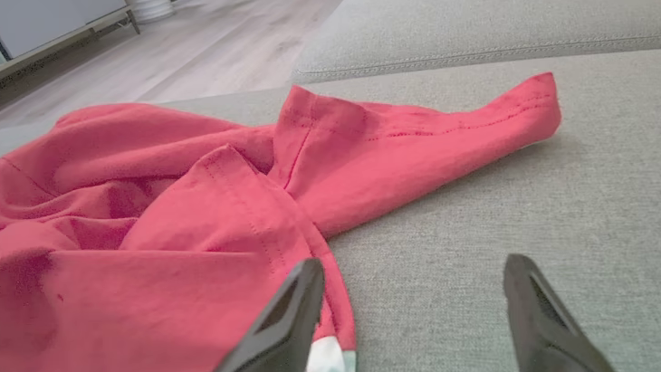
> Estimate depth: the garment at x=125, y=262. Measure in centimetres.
Maybe 18.1 centimetres.
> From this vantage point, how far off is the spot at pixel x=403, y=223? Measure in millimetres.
Roughly 208 millimetres from the viewpoint.
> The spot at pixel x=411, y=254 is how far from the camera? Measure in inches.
I'd say 7.5 inches.
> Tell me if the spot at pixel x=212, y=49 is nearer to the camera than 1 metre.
no
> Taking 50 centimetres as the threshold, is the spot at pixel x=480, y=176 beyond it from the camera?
no
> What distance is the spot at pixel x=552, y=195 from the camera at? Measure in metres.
0.200 metres or so.
